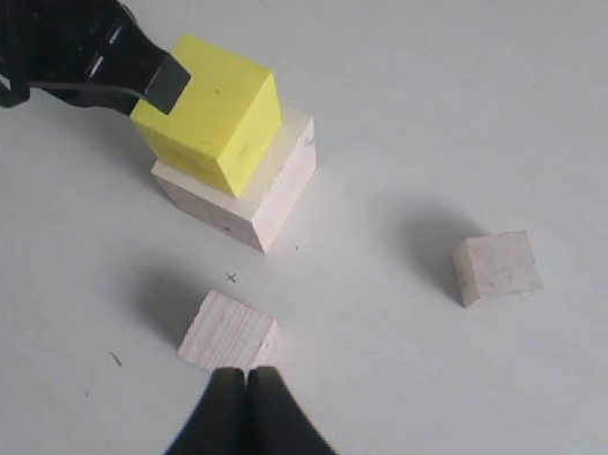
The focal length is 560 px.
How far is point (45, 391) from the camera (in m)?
0.431
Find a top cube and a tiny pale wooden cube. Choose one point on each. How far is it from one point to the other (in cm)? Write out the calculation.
Top cube: pixel (219, 131), depth ≈ 30.3 cm
Tiny pale wooden cube: pixel (497, 272), depth ≈ 36.0 cm
Offset in the image plane ≈ 19.0 cm
Depth offset = 36.0 − 30.3 = 5.7 cm
Total distance = √(offset in the image plane² + depth offset²) = √(19.0² + 5.7²) = 19.8 cm
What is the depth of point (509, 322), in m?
0.389
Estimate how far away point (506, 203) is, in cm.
41.0
